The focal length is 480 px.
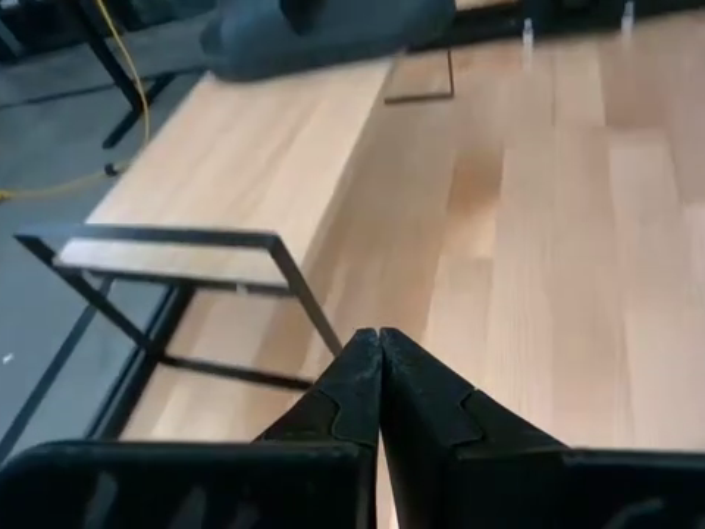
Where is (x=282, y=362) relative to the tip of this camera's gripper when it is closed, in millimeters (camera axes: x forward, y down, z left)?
(291, 63, 66)

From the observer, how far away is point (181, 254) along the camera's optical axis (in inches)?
11.58

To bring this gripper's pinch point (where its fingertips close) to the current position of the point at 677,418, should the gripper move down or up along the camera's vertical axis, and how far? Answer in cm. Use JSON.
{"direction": "down", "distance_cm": 7.4}

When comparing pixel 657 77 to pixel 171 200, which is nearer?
pixel 171 200

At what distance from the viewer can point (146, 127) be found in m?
2.737

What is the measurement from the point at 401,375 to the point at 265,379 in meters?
0.332

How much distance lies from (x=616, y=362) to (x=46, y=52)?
5.424 metres

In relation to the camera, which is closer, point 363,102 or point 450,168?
point 363,102

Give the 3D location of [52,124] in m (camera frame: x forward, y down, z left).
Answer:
(3.206, -0.973, 2.086)

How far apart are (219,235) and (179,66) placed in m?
3.379

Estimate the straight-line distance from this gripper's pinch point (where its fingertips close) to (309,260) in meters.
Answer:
0.163

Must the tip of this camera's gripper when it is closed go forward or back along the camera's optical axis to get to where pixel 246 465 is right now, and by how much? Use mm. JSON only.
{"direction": "back", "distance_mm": 76}

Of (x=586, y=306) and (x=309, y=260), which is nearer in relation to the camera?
(x=309, y=260)

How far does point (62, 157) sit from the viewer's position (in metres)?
2.809

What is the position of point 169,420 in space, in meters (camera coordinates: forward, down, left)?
(0.393, 0.132, 0.155)

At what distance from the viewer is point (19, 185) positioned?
2.731m

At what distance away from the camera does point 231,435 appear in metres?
0.369

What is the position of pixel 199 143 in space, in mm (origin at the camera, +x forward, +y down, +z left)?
(384, -99, 126)

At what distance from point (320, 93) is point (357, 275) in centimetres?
16.1

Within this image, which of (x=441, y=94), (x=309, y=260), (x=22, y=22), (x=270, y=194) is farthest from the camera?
(x=22, y=22)

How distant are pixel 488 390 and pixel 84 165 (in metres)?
2.909

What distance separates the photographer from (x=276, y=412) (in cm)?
37.2

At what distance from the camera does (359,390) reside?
73 millimetres

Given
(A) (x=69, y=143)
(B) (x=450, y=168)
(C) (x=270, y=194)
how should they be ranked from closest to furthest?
(C) (x=270, y=194)
(B) (x=450, y=168)
(A) (x=69, y=143)

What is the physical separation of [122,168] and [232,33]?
7.879 feet

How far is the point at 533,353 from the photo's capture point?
1.133 ft

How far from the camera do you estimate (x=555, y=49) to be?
1.901 feet
